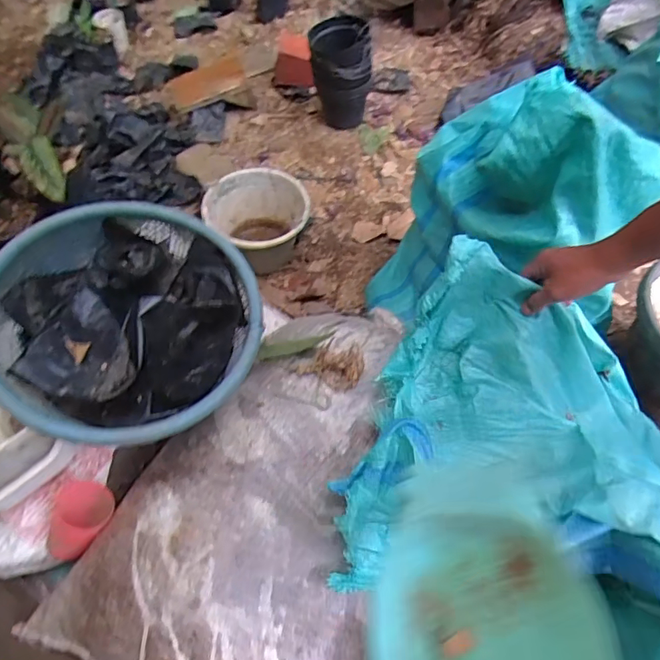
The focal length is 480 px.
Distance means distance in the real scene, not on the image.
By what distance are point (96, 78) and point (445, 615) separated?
1.854 m

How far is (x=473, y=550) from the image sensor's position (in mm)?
389

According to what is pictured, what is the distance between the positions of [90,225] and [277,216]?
56.0 centimetres

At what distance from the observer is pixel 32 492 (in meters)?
0.706

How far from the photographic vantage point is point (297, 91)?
5.304 ft

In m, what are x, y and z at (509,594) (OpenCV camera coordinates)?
(0.140, 0.206, 0.377)

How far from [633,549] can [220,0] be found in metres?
2.189

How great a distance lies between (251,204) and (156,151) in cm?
39.6

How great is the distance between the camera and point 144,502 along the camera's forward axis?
0.647 meters

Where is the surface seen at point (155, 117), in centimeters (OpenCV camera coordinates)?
(-54.5, -66.3, 151.4)

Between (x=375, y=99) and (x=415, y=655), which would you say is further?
(x=375, y=99)

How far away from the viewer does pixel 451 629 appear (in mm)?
389

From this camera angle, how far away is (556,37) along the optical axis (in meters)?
1.500

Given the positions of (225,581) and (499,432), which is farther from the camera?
(499,432)

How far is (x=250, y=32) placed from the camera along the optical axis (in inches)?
71.52

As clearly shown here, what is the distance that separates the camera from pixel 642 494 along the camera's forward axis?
0.553 meters

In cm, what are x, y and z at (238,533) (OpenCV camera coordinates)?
(-12.0, 26.8, 63.0)

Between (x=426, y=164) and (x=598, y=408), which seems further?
(x=426, y=164)

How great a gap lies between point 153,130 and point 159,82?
33.3 cm

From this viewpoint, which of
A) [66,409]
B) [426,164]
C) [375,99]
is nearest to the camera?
[66,409]

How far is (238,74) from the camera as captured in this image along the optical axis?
1620 mm

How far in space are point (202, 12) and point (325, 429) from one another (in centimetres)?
186.1

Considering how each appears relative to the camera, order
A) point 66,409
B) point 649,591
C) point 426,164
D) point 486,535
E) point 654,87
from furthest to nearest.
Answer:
point 654,87 > point 426,164 > point 66,409 > point 649,591 > point 486,535
